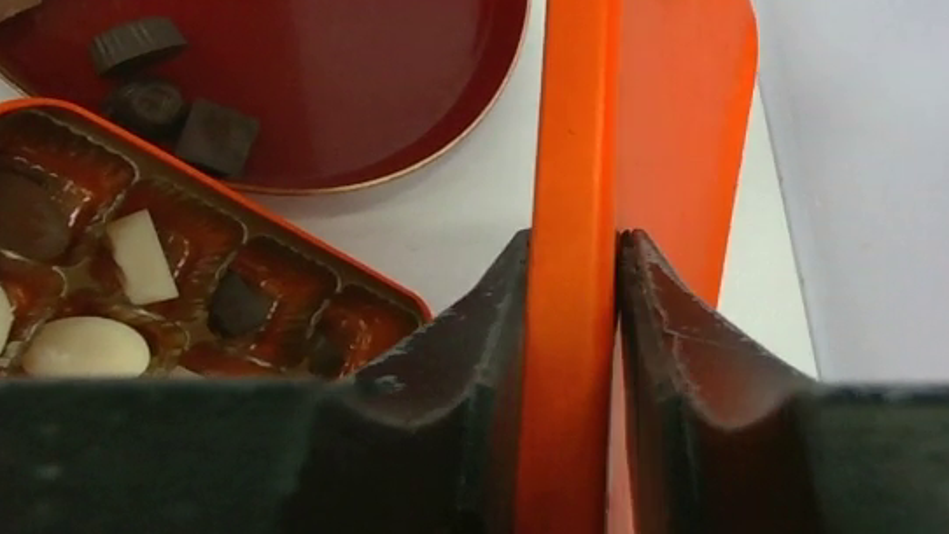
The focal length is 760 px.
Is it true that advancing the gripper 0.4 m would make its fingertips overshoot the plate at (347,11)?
yes
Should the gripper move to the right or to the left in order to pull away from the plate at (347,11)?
right
